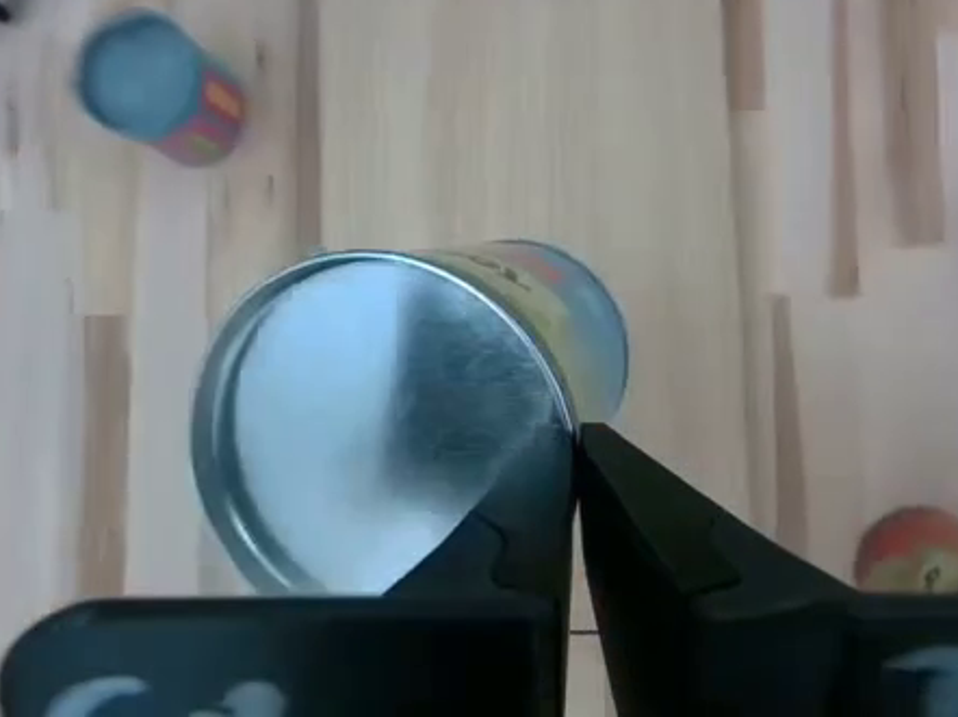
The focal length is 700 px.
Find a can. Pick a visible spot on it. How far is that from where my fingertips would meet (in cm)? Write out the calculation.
Where the fingertips would meet: at (572, 456), depth: about 11.0 cm
Can: at (161, 92), depth: about 35.5 cm
Ahead = object depth - fingertip depth = 35.5 - 11.0 = 24.5 cm
Right of the fingertips: about -18.6 cm
Down from the fingertips: about -14.2 cm
Distance = sqrt(ahead^2 + right^2 + down^2) = sqrt(24.5^2 + (-18.6)^2 + (-14.2)^2) = 33.9 cm
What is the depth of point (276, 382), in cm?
12.9
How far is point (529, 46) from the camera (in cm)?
37.8
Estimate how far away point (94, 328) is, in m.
0.41
